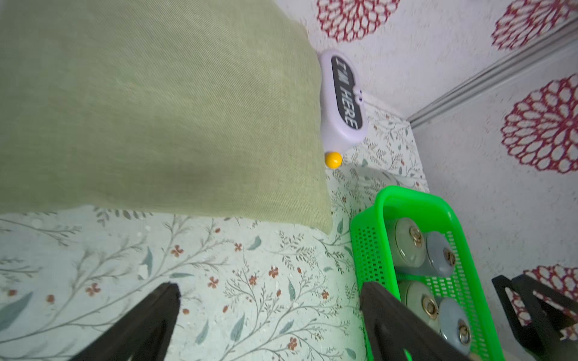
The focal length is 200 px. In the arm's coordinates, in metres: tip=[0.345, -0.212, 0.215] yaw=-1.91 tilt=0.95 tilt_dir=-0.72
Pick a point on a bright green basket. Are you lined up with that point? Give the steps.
Bright green basket: at (400, 202)
Spot straight below the gripper: (202, 276)
Gap right in the image ≈ 0.345 m
Gap up in the image ≈ 0.120 m
Image right, in the arm's axes = (cos(yaw), sin(yaw)) = (cos(-1.91), sin(-1.91)) = (-0.333, -0.943)
Image up, in the arm's axes = (-sin(yaw), cos(yaw)) = (0.943, -0.333)
Move = gap right · image right + gap up · image up = 0.345 · (-0.333, -0.943) + 0.120 · (0.943, -0.333) = (-0.002, -0.365) m
Goal = tip + move = (0.345, -0.212) + (-0.002, -0.365) = (0.343, -0.577) m
Distance to move = √((-0.002)² + (-0.365)²) = 0.365 m
Lined up (within 0.02 m)? 0.365 ≥ 0.02, so no
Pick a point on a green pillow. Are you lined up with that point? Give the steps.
Green pillow: at (159, 100)
Spot straight below the gripper: (202, 276)
Gap right in the image ≈ -0.075 m
Gap up in the image ≈ 0.138 m
Image right, in the arm's axes = (cos(yaw), sin(yaw)) = (cos(-1.91), sin(-1.91)) = (-0.333, -0.943)
Image up, in the arm's axes = (-sin(yaw), cos(yaw)) = (0.943, -0.333)
Move = gap right · image right + gap up · image up = -0.075 · (-0.333, -0.943) + 0.138 · (0.943, -0.333) = (0.155, 0.025) m
Goal = tip + move = (0.345, -0.212) + (0.155, 0.025) = (0.500, -0.187) m
Distance to move = √(0.155² + 0.025²) = 0.157 m
Lined up (within 0.02 m)? 0.157 ≥ 0.02, so no
